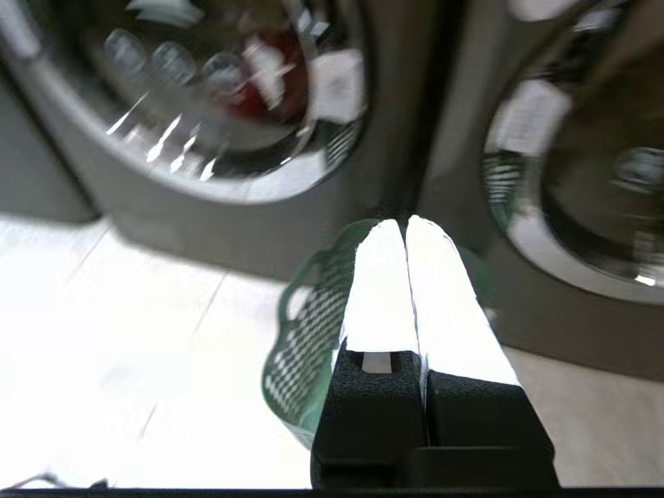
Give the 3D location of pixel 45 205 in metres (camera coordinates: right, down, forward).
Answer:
(-0.662, -0.102, 1.085)

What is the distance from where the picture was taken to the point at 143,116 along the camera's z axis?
746 millimetres

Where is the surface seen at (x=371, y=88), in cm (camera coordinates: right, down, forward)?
(5.1, -20.8, 57.6)

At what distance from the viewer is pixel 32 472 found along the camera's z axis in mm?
835

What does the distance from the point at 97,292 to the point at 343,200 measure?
64.0 cm

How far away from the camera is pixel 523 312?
0.823 metres

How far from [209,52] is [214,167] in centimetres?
21.4

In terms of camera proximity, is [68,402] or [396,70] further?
[68,402]

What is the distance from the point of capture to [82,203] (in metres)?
1.085

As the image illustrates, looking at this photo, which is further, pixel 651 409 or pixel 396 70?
pixel 651 409

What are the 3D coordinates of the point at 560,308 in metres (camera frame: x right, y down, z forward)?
(0.412, 0.108, 0.770)

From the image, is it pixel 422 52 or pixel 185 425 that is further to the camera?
pixel 185 425

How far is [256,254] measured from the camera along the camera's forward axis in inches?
38.47

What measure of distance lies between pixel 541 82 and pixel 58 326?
1.034 meters

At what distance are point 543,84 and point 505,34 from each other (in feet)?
0.232

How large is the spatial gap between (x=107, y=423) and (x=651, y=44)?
3.365 ft

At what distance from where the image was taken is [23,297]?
104.8cm

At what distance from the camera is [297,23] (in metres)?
0.531

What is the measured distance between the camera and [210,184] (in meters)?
0.798

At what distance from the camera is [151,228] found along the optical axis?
101.1cm

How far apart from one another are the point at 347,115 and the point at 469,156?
176mm
